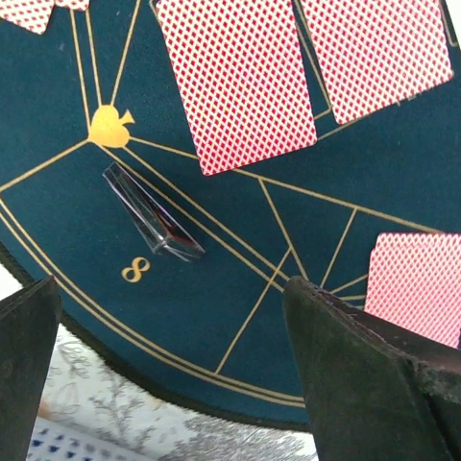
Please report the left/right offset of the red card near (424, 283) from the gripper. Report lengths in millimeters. right 152
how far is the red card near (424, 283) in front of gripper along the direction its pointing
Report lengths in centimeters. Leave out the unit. 5
